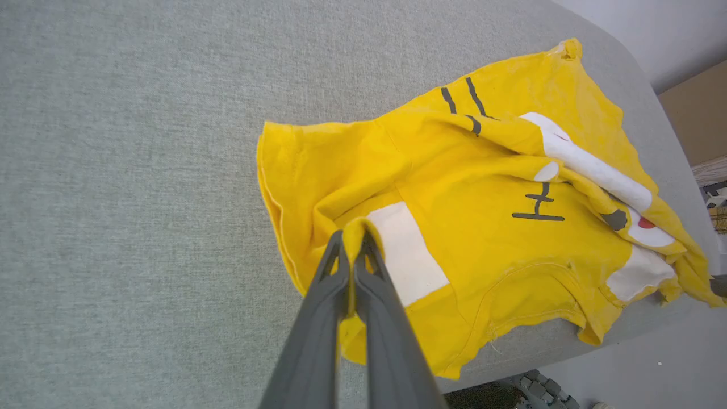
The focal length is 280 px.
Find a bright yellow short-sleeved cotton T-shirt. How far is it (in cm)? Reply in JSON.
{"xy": [483, 188], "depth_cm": 20.4}
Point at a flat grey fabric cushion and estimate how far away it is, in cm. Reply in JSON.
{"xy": [142, 171], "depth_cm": 13.6}
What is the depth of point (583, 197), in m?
0.233
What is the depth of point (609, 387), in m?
0.668
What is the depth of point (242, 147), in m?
0.154
